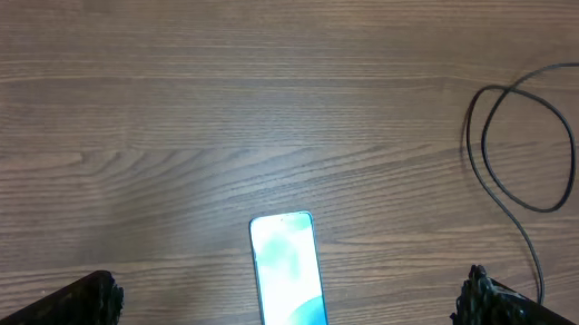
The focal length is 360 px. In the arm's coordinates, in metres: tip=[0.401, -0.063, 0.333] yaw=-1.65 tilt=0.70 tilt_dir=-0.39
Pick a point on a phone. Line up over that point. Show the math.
Phone: at (295, 321)
Going straight down, the gripper lands at: (217, 251)
Error right in the picture: about 0.090 m
Error up in the picture: about -0.077 m
Picture right, in the arm's axes = (cos(yaw), sin(yaw)) = (cos(-1.65), sin(-1.65)) = (-0.079, -0.997)
Picture up, in the arm's axes = (-sin(yaw), cos(yaw)) = (0.997, -0.079)
Move = error right * picture right + error up * picture up = 0.090 * (-0.079, -0.997) + (-0.077) * (0.997, -0.079) = (-0.084, -0.084) m
New position = tip + move = (0.401, -0.063) + (-0.084, -0.084) = (0.317, -0.147) m
Length of the move = sqrt((-0.084)^2 + (-0.084)^2) = 0.119 m
Lined up to begin with (within 0.02 m)? 0.119 >= 0.02, so no
